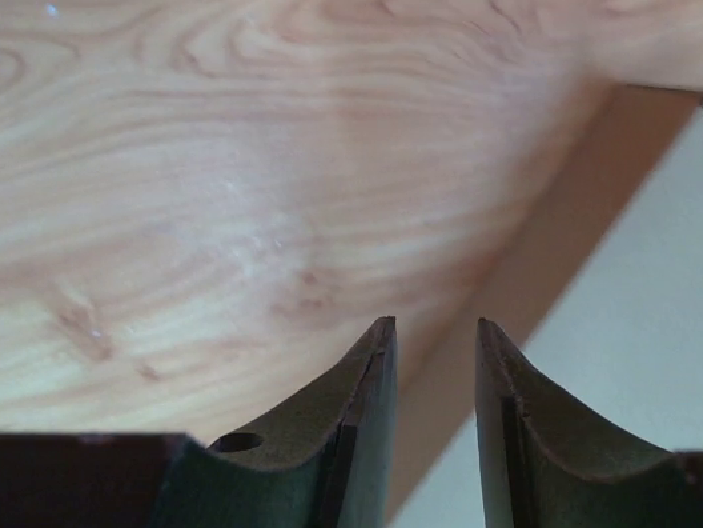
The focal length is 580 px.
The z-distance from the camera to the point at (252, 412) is 0.264 meters.
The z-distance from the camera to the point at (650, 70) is 0.215 meters.
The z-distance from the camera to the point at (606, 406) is 0.188 meters.
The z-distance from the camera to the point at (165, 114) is 0.220 meters.
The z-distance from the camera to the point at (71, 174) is 0.227 meters.
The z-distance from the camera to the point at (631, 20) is 0.208 meters.
